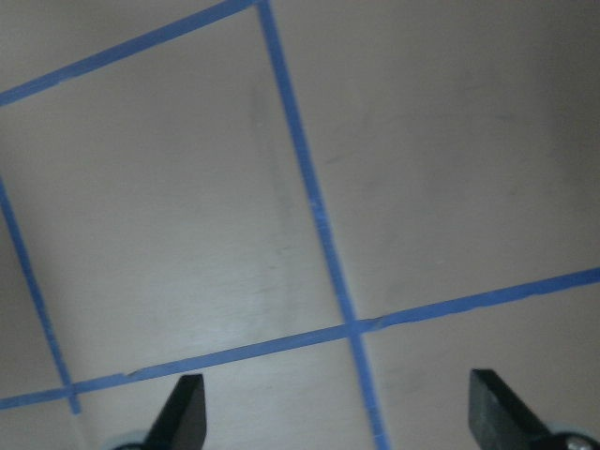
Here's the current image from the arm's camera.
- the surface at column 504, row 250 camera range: 30 cm
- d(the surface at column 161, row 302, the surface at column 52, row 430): 17 cm
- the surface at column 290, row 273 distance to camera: 32 cm
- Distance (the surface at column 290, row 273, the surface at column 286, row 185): 7 cm
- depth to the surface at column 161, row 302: 34 cm
